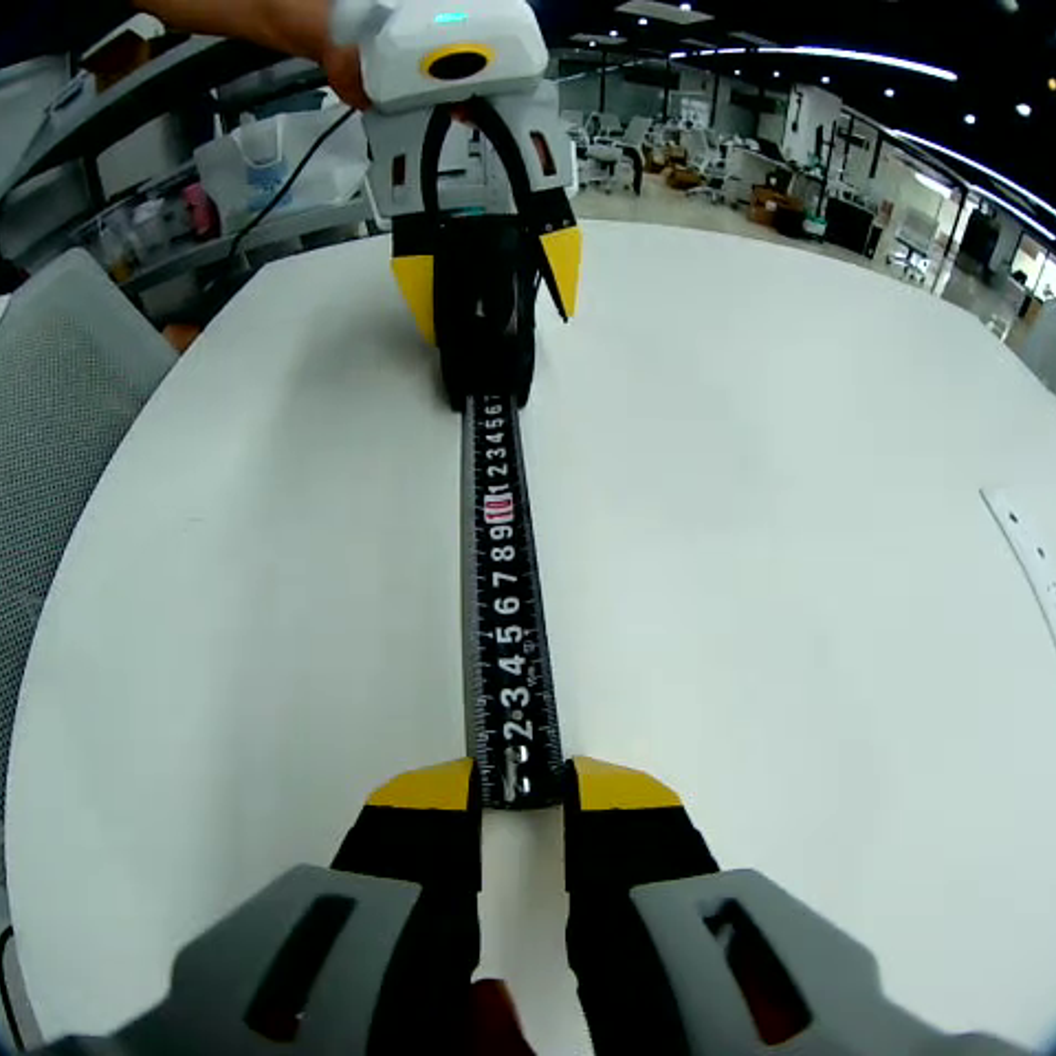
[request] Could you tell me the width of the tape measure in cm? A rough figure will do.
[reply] 2 centimetres
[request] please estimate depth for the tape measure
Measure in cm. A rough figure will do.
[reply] 12 centimetres
